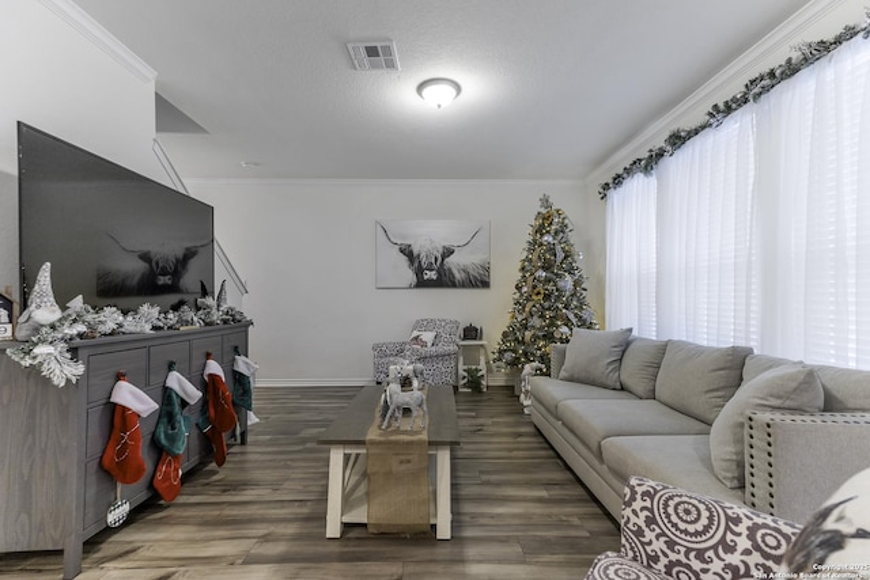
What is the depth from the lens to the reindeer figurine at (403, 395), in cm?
211.3
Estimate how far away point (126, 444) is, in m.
1.890
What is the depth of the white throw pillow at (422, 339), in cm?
503.5
